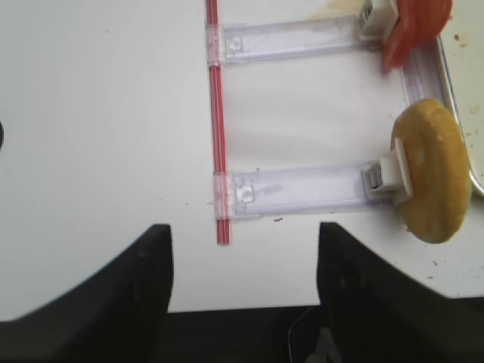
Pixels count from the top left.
> Relative to my gripper, is the tomato slices located at (417, 22) on the left or the right?
right
> How far does the hand have to reach forward to get level with the tomato slices located at (417, 22)?
19.2 cm
> Tell me whether the tomato slices located at (417, 22) is above or below the gripper axis in the wrist view, and how far.
up by 6.7 cm
